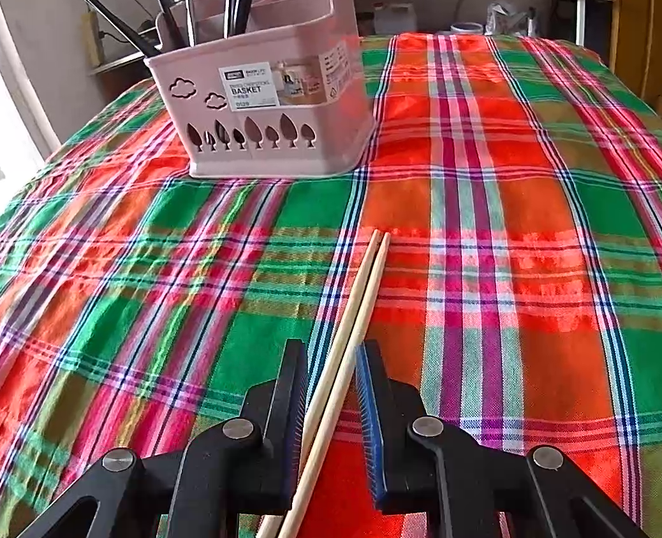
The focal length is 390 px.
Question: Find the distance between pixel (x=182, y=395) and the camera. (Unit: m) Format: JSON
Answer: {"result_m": 0.169}

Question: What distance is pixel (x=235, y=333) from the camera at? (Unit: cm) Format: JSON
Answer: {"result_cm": 18.9}

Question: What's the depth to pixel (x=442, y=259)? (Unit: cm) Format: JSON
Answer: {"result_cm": 19.7}

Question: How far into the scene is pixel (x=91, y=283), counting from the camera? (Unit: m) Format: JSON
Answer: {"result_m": 0.238}

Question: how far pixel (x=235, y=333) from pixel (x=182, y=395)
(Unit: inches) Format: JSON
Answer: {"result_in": 1.6}

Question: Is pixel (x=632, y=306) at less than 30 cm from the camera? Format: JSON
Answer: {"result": true}

